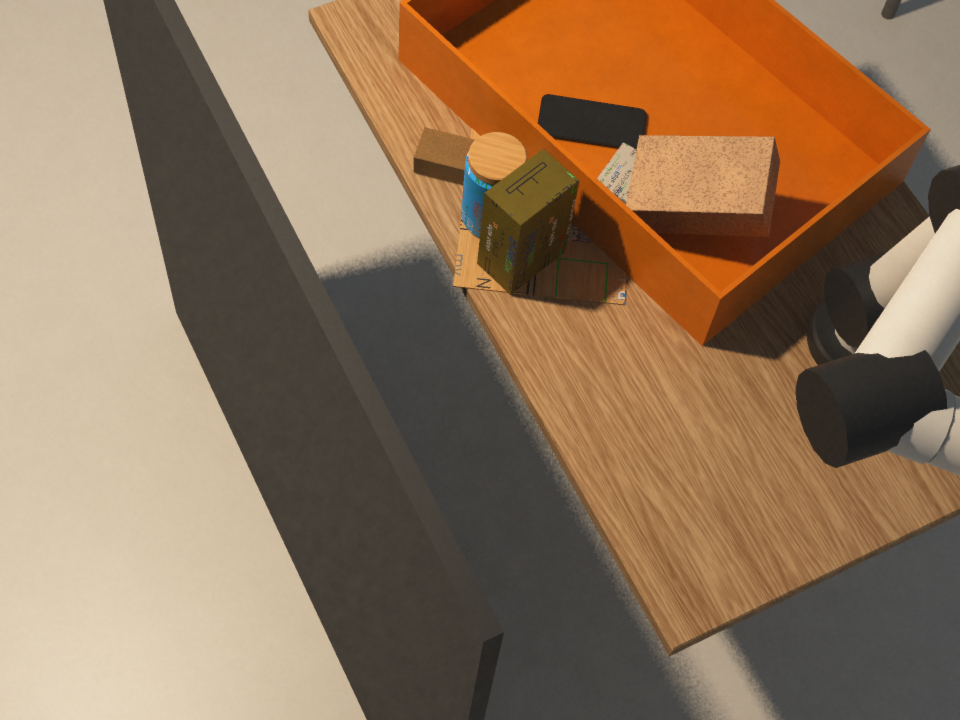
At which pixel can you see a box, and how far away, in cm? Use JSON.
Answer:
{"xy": [526, 221], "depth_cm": 184.9}

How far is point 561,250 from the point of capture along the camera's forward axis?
2.012 m

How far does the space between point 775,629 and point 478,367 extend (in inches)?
26.69

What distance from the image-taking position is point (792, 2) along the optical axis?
3.158 meters

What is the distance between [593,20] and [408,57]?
28.3 centimetres

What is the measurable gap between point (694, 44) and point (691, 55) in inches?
0.83

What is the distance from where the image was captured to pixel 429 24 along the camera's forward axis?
2.044 m

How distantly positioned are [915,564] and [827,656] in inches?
9.19

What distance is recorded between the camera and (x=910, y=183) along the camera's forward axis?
9.711 ft

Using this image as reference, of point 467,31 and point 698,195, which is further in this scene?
point 467,31

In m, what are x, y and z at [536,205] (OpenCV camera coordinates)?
(0.068, -0.187, 1.860)

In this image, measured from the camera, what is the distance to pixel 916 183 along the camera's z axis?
9.714ft

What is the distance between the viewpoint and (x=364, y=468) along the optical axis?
1537 mm

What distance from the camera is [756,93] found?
85.42 inches

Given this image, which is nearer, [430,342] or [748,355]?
[748,355]

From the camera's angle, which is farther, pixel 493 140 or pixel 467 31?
pixel 467 31

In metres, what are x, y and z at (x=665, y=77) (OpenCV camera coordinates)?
(0.262, -0.399, 2.174)

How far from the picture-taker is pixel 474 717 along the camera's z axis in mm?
1545
